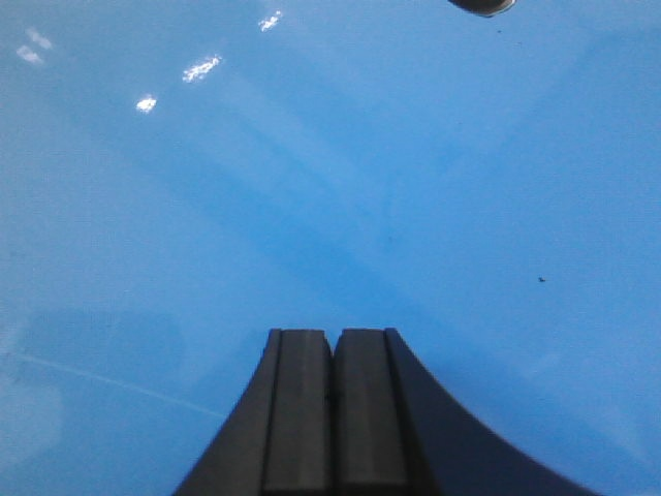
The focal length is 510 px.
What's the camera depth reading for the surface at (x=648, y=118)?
Roughly 22.3 cm.

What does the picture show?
A dark two-fingered gripper points at a shiny blue surface with reflections, a few small marks, and part of a rounded metallic object at the top edge.

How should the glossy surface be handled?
Gently, to avoid scratching it

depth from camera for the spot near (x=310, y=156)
Roughly 20.7 cm.

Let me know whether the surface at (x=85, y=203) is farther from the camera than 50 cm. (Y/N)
N.

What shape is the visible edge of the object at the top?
Curved and rounded

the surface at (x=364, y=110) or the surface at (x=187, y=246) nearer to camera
The surface at (x=187, y=246).

